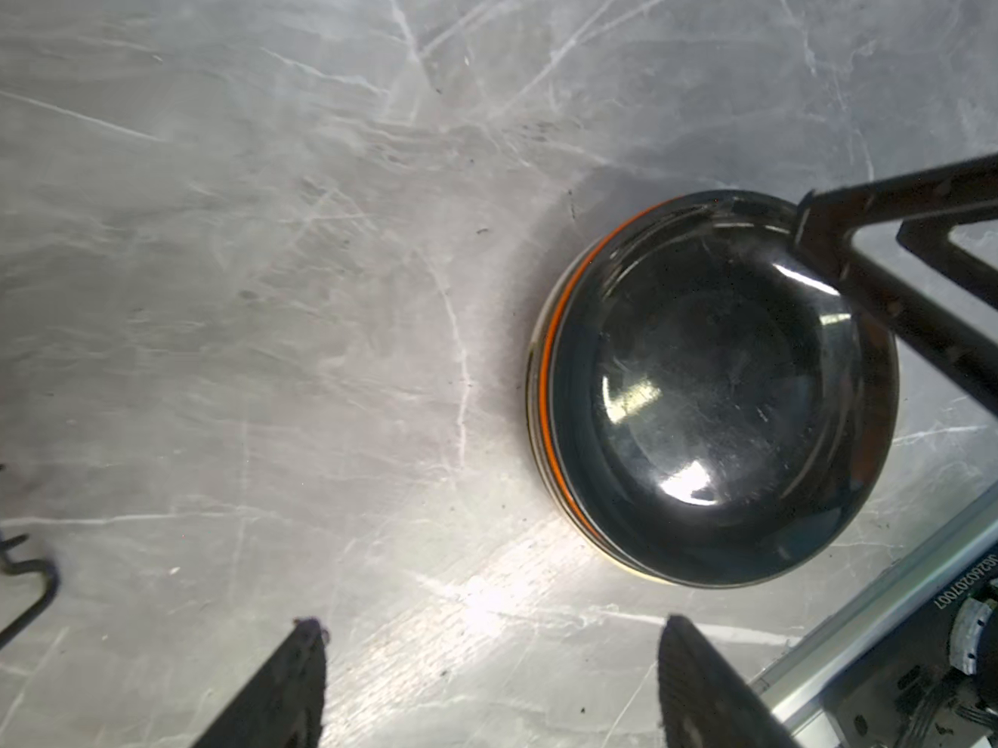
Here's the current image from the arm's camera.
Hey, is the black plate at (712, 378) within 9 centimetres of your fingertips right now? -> No.
